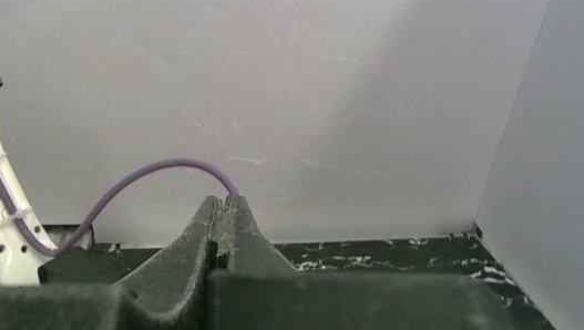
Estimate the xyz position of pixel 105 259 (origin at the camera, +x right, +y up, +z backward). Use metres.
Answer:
(-0.149, -0.076, -0.374)

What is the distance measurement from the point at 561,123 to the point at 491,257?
267 mm

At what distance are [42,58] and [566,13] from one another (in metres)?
0.792

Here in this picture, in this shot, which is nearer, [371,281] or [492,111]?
[371,281]

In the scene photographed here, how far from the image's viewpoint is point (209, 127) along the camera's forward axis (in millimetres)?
774

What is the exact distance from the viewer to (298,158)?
84.0 centimetres

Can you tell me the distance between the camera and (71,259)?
1.196ft

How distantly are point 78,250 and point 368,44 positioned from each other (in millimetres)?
549

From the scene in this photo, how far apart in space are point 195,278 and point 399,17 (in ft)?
2.424

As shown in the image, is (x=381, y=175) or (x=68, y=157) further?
(x=381, y=175)

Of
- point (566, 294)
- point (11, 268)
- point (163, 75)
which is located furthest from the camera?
point (566, 294)

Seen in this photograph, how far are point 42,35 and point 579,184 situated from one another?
0.815 meters

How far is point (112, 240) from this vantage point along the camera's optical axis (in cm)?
83.9

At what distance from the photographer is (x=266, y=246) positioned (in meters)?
0.100

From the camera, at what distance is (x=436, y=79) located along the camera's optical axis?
821 millimetres

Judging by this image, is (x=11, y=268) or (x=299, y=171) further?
(x=299, y=171)

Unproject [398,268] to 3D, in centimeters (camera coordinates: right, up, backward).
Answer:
(17.9, -17.6, -84.3)

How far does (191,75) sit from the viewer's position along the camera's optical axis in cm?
72.3

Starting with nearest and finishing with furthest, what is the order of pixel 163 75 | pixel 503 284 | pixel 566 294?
1. pixel 163 75
2. pixel 566 294
3. pixel 503 284

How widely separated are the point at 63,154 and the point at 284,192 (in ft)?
1.245

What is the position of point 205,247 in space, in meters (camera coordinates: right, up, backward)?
(-0.018, -0.017, -0.096)

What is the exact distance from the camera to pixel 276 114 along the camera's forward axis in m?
0.788

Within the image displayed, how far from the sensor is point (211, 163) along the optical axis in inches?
31.77
